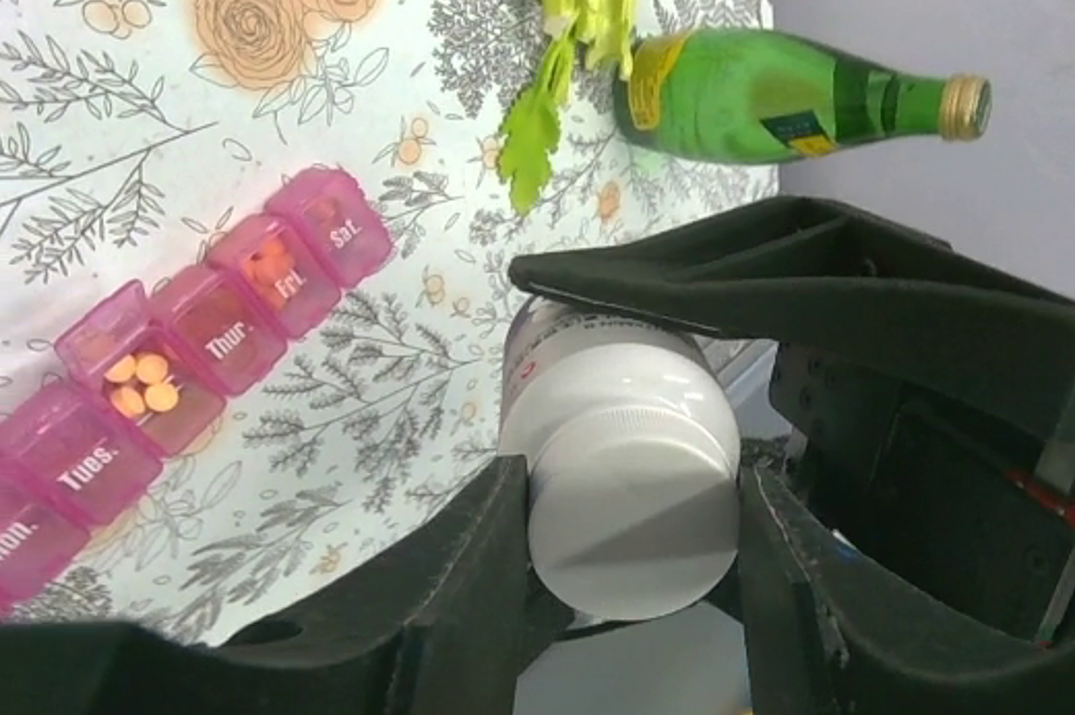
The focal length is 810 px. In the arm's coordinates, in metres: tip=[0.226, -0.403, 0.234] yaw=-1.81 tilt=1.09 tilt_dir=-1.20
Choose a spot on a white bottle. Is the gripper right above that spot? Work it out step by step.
White bottle: pixel (621, 418)
Spot straight below the gripper: (123, 327)
Offset right in the image ≈ -0.003 m
Offset up in the image ≈ 0.014 m (measured parallel to the ground, though from here the point appears below the landing spot)
Image right, in the arm's axes = (cos(yaw), sin(yaw)) = (cos(-1.81), sin(-1.81)) = (-0.237, -0.972)
Image up, in the arm's axes = (-sin(yaw), cos(yaw)) = (0.972, -0.237)
Move = offset right × image right + offset up × image up = -0.003 × (-0.237, -0.972) + 0.014 × (0.972, -0.237) = (0.014, 0.000) m
New position = tip + move = (0.226, -0.403) + (0.014, 0.000) = (0.240, -0.403) m
Length of the move = √(0.014² + 0.000²) = 0.014 m
Lined up (within 0.02 m)? 0.014 < 0.02, so yes
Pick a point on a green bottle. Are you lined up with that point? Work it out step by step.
Green bottle: pixel (712, 96)
Spot straight below the gripper: (123, 327)
Offset right in the image ≈ 0.261 m
Offset up in the image ≈ 0.066 m
Image right, in the arm's axes = (cos(yaw), sin(yaw)) = (cos(-1.81), sin(-1.81)) = (-0.237, -0.972)
Image up, in the arm's axes = (-sin(yaw), cos(yaw)) = (0.972, -0.237)
Move = offset right × image right + offset up × image up = 0.261 × (-0.237, -0.972) + 0.066 × (0.972, -0.237) = (0.002, -0.269) m
New position = tip + move = (0.226, -0.403) + (0.002, -0.269) = (0.228, -0.672) m
Length of the move = √(0.002² + (-0.269)²) = 0.269 m
Lined up (within 0.02 m)? 0.269 ≥ 0.02, so no
